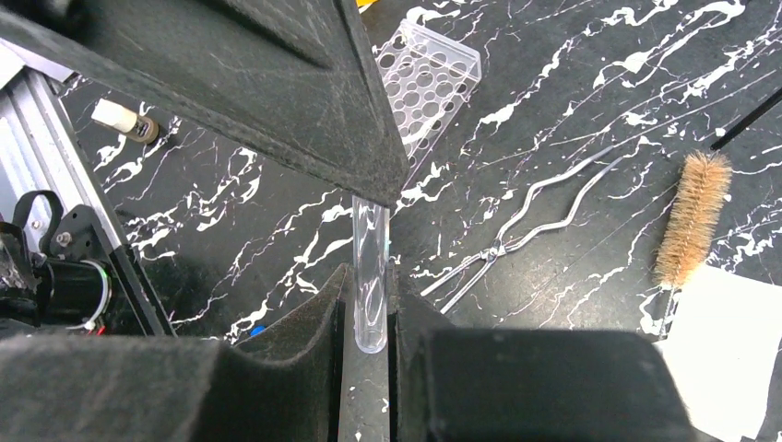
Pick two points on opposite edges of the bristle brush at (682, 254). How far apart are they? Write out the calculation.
Physical size ≈ 12.6 cm
Edge pixels: (659, 335), (712, 155)
Apparent size = √((712 − 659)² + (335 − 155)²) = 188 px
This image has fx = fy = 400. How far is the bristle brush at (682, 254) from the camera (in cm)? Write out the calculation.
Depth = focal length × physical size / apparent size = 400 × 12.6 / 188 = 26.8 cm
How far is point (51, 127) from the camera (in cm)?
47.1
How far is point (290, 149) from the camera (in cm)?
8.9
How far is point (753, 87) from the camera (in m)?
0.28
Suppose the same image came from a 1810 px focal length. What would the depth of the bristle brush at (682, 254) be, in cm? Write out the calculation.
Depth = focal length × physical size / apparent size = 1810 × 12.6 / 188 = 121.3 cm
